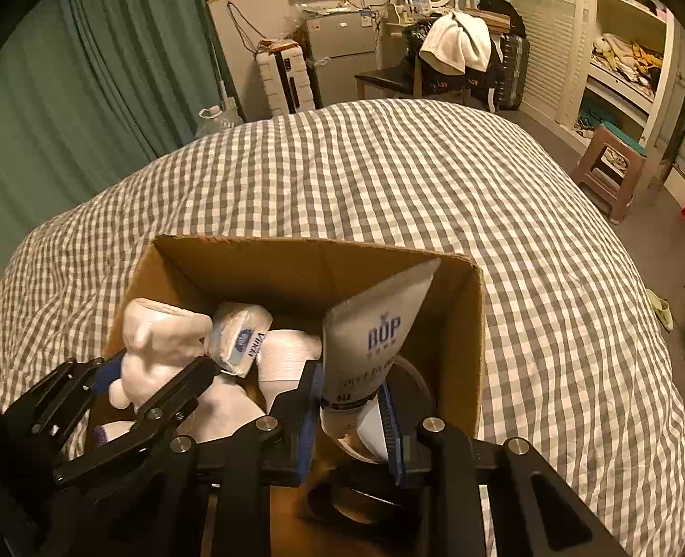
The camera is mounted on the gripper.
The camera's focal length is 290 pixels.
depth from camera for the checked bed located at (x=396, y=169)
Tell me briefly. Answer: I'd estimate 33.2 cm.
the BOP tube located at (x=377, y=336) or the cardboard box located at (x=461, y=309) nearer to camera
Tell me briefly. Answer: the BOP tube
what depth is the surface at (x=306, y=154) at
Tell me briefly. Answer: I'd say 35.2 cm.
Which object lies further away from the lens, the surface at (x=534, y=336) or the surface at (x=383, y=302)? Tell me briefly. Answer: The surface at (x=534, y=336) is deeper.
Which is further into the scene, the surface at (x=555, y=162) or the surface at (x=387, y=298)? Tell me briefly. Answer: The surface at (x=555, y=162) is the farther one.
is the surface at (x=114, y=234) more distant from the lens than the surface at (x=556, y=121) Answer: nope
